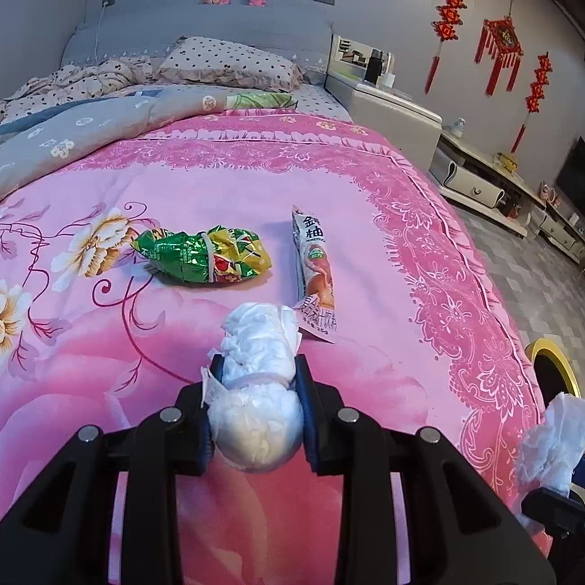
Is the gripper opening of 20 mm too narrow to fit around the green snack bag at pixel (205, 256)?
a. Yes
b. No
a
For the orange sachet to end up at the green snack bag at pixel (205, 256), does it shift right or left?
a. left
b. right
a
